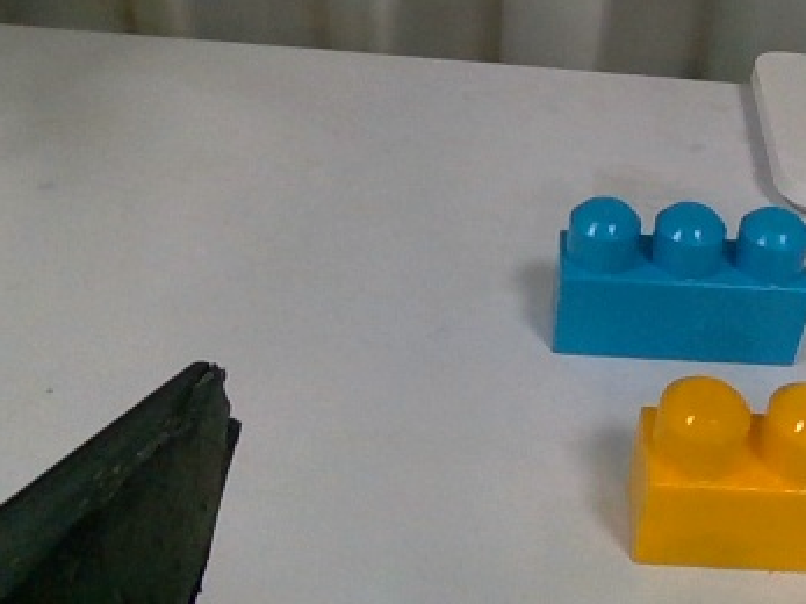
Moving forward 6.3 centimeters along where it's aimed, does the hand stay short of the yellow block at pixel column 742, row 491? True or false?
true
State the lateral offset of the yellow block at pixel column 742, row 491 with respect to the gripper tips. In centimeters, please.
right: 5.7 centimeters
